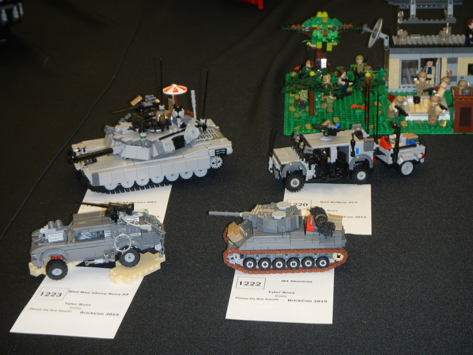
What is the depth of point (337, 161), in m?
1.439
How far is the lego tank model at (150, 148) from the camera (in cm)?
148.4
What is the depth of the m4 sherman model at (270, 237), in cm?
126.5
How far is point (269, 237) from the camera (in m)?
1.233
